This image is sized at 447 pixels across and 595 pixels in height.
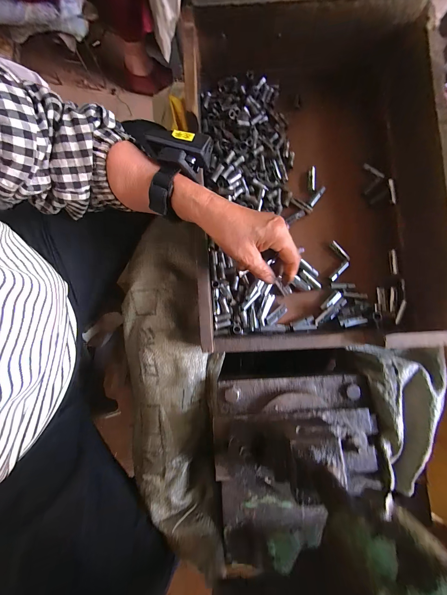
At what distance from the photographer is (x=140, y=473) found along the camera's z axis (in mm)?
349

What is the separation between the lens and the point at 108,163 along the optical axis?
26.8 cm

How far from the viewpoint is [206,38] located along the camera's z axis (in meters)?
0.340

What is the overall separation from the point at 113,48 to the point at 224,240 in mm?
1273

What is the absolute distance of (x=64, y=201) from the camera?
0.284 metres

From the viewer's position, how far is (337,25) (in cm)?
32.9

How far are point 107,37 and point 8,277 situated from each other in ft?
4.140

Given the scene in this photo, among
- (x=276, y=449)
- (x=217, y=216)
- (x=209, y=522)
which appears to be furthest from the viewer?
(x=209, y=522)

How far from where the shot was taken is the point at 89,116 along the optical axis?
25.8 centimetres

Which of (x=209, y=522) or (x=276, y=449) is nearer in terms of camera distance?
(x=276, y=449)

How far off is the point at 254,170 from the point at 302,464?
0.390 meters

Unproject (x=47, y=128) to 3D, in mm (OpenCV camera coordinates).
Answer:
(-179, -173, 247)

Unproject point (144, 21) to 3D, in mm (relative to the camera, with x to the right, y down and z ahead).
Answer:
(-220, -774, 677)

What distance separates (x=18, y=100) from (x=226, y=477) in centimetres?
45.8

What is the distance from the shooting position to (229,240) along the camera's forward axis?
26.4cm

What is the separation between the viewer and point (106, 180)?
11.08 inches

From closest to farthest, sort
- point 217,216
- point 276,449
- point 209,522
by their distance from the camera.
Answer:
1. point 217,216
2. point 276,449
3. point 209,522

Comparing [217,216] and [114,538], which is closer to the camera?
[217,216]

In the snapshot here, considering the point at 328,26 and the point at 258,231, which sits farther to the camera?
the point at 328,26

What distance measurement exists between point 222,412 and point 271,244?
231 millimetres

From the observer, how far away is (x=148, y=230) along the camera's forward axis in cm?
39.3

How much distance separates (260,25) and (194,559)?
0.716 metres

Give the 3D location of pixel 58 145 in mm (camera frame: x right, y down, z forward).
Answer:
(-171, -158, 250)
